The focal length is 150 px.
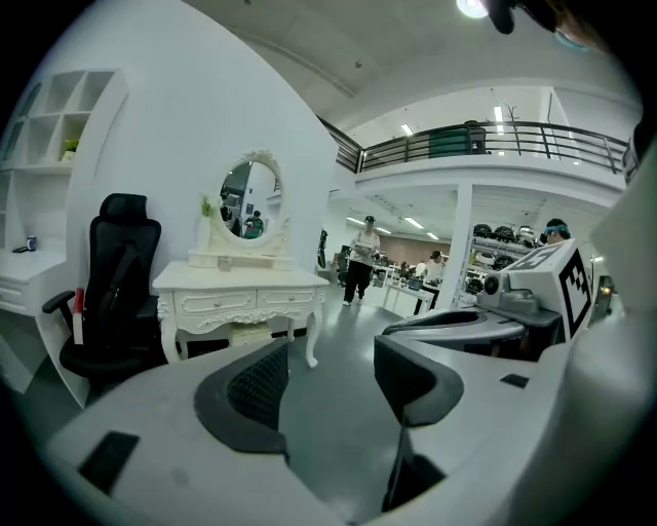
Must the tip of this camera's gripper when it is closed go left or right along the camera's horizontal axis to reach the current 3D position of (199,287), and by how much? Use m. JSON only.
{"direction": "left", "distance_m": 0.578}

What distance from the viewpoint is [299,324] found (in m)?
1.429

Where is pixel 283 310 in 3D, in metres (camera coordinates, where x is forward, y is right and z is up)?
(0.890, -0.287, -0.287)

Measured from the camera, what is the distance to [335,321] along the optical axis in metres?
2.111

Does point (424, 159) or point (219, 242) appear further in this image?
point (424, 159)

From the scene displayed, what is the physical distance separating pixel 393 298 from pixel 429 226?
10.139 ft

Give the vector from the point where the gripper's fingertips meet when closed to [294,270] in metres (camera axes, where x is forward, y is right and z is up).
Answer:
(1.095, -0.304, -0.006)

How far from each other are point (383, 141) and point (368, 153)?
22.22 inches

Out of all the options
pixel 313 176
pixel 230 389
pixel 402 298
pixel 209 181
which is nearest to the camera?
pixel 230 389

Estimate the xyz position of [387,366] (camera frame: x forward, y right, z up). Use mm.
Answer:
(72, 30, -56)

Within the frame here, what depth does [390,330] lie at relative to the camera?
0.111m

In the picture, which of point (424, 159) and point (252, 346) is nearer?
point (252, 346)

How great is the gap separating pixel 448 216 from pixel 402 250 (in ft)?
6.778

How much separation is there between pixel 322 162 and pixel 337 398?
1.944 m

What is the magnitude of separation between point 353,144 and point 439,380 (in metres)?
4.690

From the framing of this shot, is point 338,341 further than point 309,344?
Yes

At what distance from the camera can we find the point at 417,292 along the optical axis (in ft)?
9.115

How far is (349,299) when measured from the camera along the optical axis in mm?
3144

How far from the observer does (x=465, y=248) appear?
1874 millimetres

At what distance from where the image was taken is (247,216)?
1029 millimetres

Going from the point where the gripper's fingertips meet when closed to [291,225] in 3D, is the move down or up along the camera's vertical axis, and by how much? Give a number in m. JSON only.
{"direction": "up", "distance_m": 0.365}

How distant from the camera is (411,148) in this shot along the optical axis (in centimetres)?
273.1

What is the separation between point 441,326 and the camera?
0.315 ft

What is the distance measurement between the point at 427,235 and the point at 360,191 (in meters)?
3.265

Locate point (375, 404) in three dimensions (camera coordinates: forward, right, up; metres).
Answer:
(0.852, 0.309, -1.001)

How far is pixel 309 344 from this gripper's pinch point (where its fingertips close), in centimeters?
118.0

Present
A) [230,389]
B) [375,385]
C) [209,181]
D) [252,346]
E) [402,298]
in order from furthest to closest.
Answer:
[402,298] > [375,385] > [209,181] > [252,346] > [230,389]
